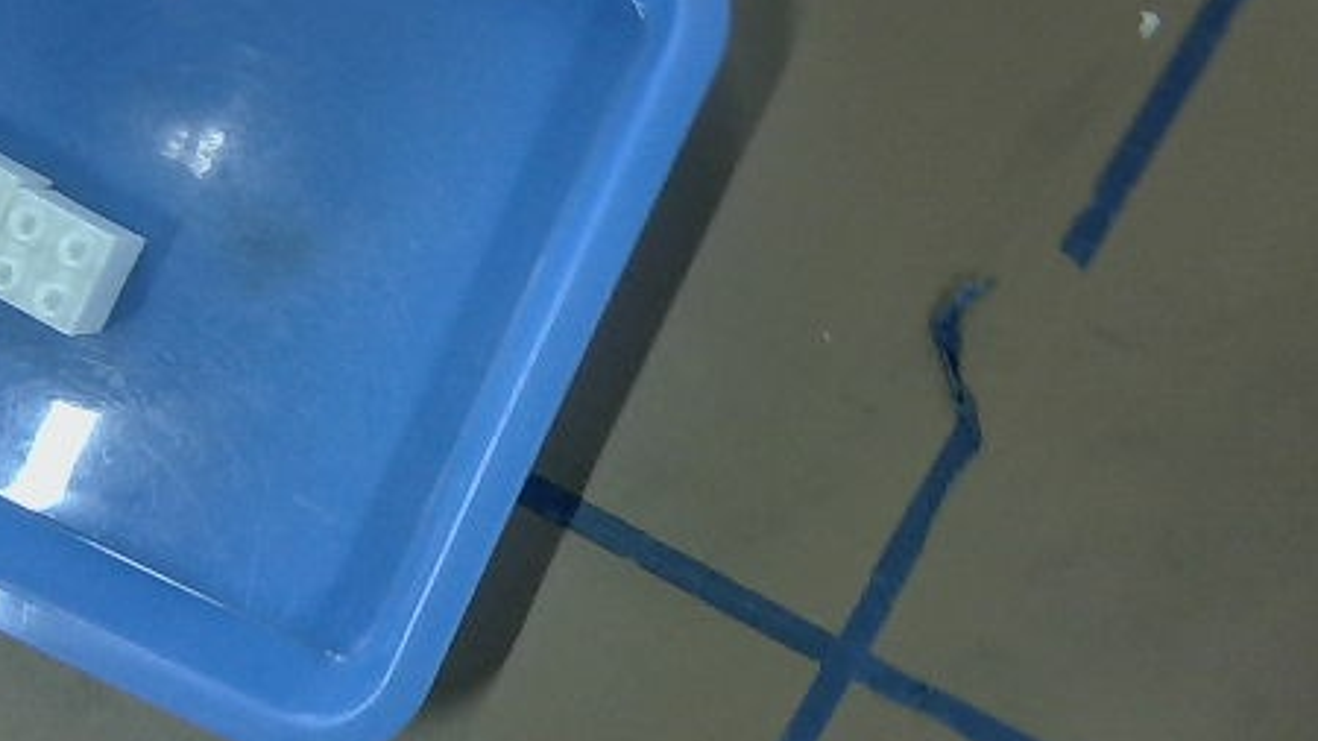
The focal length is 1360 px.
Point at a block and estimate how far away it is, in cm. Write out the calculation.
Location: (60, 262)
Edges: (30, 316), (83, 208)
Apparent size = √((83 − 30)² + (316 − 208)²) = 120 px
True size ≈ 3.4 cm
Distance from the camera = focal length × true size / apparent size = 1360 × 3.4 / 120 = 38.5 cm
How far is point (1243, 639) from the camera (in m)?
0.392
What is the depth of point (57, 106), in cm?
40.6
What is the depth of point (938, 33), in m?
0.384
